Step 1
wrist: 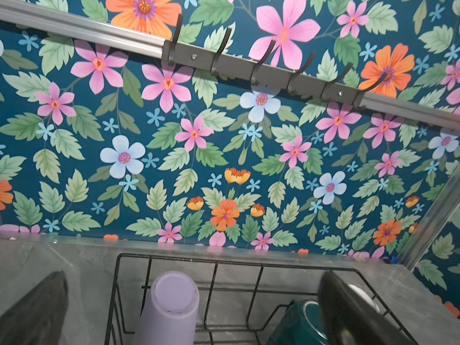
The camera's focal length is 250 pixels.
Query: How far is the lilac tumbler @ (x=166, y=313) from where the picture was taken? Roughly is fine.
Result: 28 centimeters
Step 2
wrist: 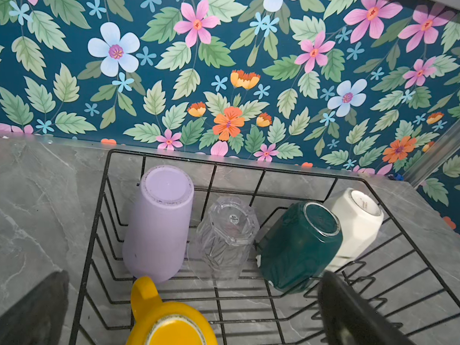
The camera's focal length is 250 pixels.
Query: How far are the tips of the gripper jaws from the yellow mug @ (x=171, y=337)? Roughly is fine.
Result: 15 centimeters
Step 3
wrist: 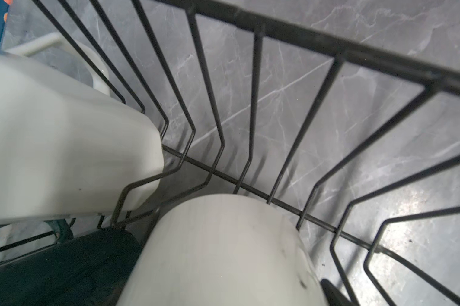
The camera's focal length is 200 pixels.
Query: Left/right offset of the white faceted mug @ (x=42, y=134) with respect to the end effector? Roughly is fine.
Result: Left by 8 centimeters
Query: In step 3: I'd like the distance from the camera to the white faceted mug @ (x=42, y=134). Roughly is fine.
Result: 9 centimeters
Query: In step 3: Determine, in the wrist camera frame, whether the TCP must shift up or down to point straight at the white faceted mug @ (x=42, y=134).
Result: Up
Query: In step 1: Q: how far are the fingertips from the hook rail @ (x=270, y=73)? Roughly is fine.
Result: 41 centimeters
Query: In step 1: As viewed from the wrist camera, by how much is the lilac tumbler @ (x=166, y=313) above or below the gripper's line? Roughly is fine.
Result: Down by 20 centimeters
